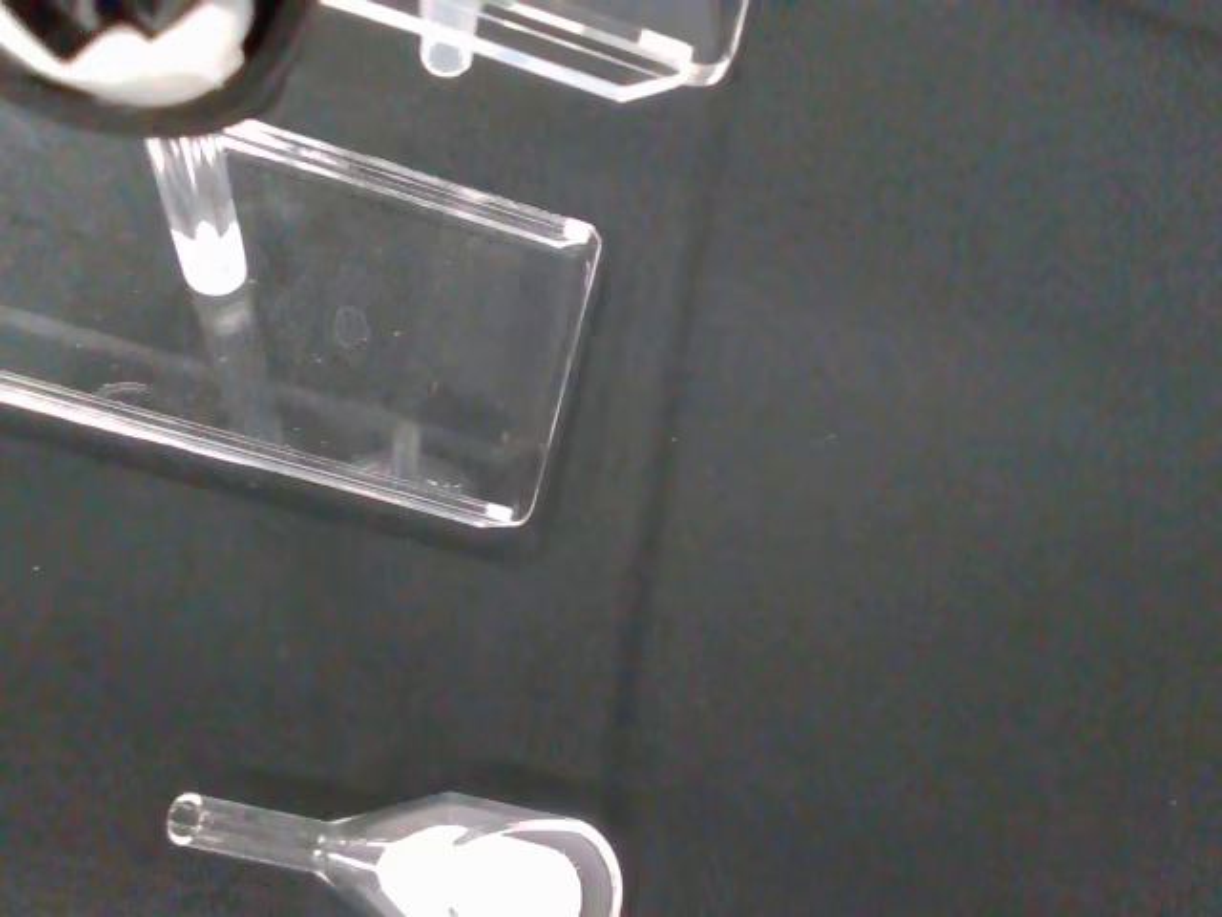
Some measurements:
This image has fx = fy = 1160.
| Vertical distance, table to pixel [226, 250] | 0.025 m |
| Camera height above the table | 0.307 m |
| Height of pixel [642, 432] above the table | 0.000 m |
